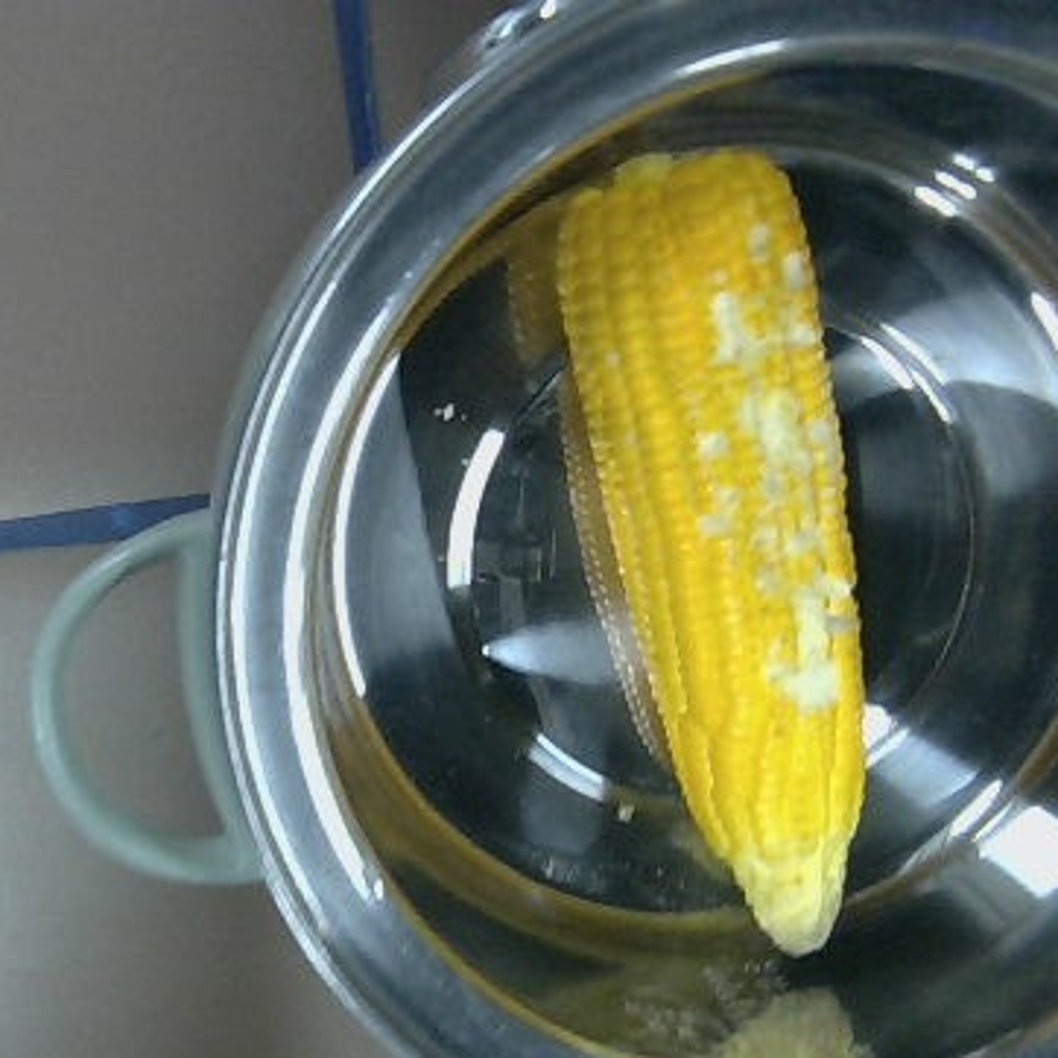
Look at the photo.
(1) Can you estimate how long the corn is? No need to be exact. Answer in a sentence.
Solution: I'd put the corn at 17 cm.
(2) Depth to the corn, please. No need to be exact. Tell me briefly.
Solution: 27 cm or so.
